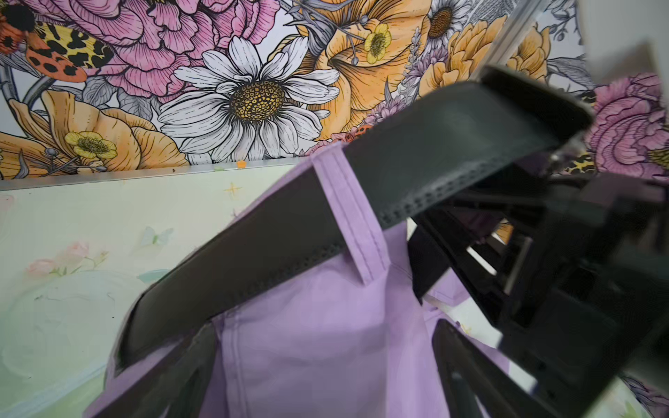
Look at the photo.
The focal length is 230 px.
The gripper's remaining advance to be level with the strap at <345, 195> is 10 mm.
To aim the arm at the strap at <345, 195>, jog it 6 mm to the right and 54 mm up.
